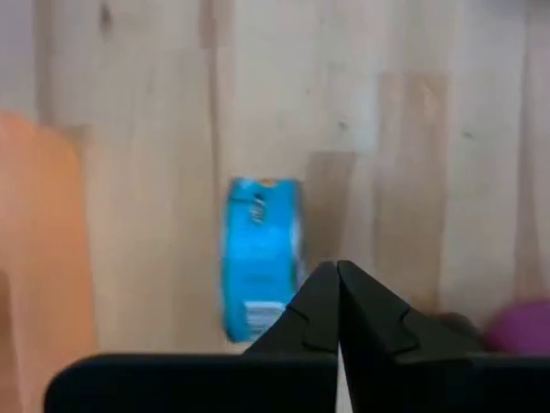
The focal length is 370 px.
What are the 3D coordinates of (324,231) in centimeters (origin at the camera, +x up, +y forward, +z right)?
(-1.5, 23.1, 3.1)

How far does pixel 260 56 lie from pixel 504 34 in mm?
147

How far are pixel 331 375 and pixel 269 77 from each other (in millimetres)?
218

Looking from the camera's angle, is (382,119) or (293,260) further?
(382,119)

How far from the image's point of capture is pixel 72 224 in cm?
24.0

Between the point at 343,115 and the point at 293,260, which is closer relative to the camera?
the point at 293,260

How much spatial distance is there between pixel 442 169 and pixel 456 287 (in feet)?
0.24

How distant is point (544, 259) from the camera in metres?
0.21

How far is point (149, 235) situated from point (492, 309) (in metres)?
0.22

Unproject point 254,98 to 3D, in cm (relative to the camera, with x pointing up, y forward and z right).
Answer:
(6.7, 23.2, -1.2)

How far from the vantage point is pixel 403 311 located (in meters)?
0.07

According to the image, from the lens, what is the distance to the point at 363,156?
0.23 m

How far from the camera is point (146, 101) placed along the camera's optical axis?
24.2 cm

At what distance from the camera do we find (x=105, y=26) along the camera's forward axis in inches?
9.56

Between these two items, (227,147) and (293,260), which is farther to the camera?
(227,147)

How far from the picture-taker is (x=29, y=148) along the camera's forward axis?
20.5 cm

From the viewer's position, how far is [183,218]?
0.24m

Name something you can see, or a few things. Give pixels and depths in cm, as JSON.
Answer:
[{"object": "blue foil packet", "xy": [262, 258], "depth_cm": 15.3}]
